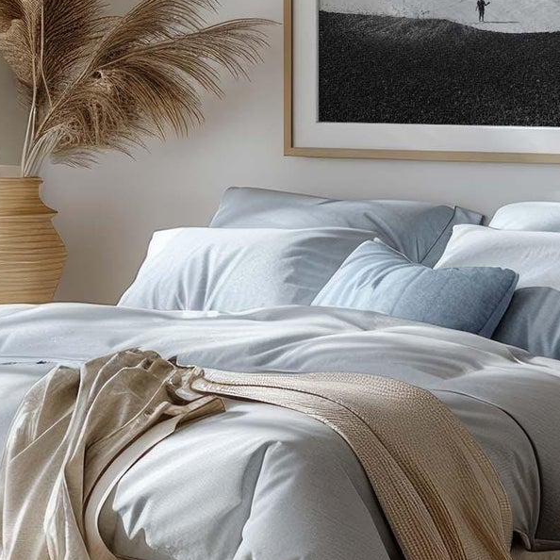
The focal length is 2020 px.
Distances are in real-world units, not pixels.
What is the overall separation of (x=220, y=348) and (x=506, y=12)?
1.77 meters

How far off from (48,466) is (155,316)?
45.9 inches

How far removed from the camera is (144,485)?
13.6ft

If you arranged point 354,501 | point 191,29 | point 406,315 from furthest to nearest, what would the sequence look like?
1. point 191,29
2. point 406,315
3. point 354,501

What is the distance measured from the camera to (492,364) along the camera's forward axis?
491 cm

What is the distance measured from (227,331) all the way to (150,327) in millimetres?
229

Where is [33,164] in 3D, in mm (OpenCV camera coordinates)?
(-798, -373, 6504)

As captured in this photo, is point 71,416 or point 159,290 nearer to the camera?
point 71,416

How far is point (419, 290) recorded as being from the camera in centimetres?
533

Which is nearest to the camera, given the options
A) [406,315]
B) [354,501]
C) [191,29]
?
[354,501]

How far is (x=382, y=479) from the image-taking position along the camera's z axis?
13.4 feet

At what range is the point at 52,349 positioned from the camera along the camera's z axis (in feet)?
16.3

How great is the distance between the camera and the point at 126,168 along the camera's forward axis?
22.2ft

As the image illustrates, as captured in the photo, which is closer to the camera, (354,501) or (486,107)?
(354,501)

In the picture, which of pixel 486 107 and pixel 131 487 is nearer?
pixel 131 487

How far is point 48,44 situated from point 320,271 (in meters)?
1.31

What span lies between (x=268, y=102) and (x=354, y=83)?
0.32 metres

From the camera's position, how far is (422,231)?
19.6 feet

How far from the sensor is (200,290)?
5.89 metres

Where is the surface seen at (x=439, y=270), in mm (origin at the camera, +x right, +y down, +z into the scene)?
(427, -27, 5435)

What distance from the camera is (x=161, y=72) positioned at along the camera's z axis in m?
6.36

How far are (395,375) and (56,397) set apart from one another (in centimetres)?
79

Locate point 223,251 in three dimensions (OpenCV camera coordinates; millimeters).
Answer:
(-164, -84, 5916)
